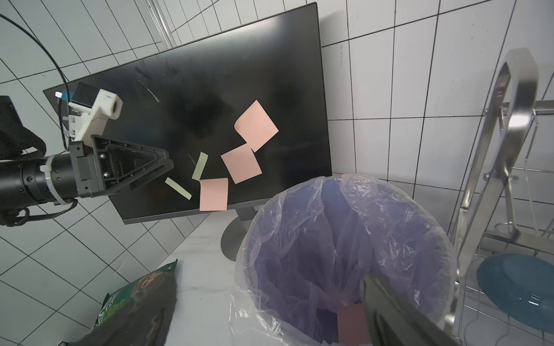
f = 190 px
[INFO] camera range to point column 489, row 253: 42.9 cm
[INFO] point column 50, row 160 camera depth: 24.5 cm
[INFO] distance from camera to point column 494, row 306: 33.1 cm
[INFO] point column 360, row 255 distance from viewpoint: 38.1 cm
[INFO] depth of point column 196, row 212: 54.2 cm
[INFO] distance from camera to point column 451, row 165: 40.9 cm
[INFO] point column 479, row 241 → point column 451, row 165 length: 23.4 cm
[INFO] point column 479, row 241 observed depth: 23.7 cm
